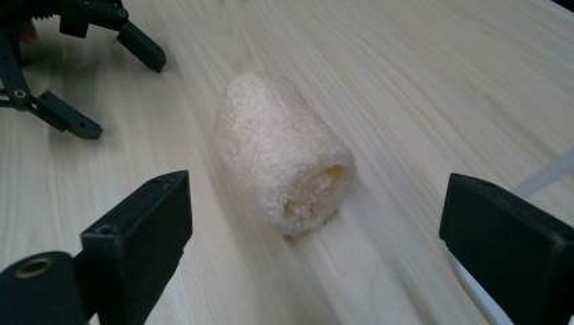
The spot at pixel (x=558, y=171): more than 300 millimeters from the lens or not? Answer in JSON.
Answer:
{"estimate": false}
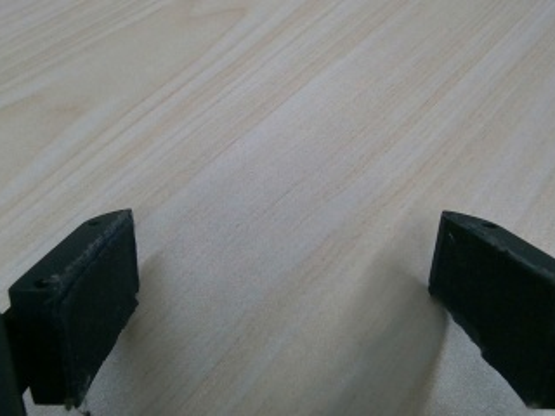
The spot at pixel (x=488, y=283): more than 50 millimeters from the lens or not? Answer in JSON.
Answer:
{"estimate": true}
